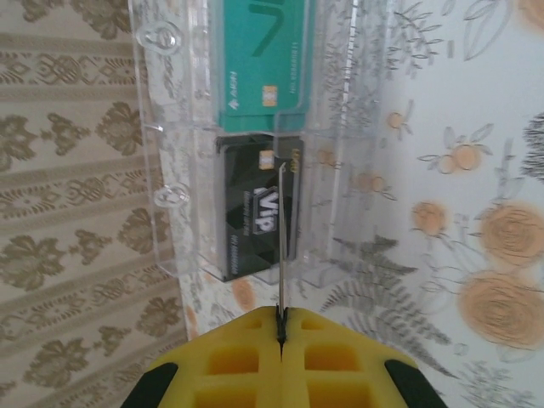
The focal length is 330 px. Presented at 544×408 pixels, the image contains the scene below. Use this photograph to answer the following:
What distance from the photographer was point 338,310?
25.2 cm

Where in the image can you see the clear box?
(170, 171)

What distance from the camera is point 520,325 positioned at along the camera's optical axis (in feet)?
0.532

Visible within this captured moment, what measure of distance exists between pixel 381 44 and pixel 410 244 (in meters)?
0.115

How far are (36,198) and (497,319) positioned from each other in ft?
1.461

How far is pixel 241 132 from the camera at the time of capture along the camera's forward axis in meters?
0.182

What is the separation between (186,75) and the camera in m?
0.333

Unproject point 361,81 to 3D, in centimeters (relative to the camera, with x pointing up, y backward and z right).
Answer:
(7.3, -19.5, 5.1)

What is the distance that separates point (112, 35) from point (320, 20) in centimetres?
31.5

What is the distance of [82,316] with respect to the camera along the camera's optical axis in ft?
1.410

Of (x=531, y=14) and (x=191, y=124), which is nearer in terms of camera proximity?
(x=531, y=14)

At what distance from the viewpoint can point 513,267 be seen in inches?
6.25

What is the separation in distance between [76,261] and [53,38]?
26.1 cm

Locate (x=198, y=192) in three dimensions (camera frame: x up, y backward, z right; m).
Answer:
(0.013, -0.370, -0.085)

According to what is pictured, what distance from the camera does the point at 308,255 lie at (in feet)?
0.855

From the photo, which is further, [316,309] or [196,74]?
[196,74]

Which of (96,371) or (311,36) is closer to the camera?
(311,36)

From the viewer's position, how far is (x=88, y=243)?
1.382 feet

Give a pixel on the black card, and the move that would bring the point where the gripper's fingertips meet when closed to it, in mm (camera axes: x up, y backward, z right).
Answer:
(251,212), offset (29, -109, -16)
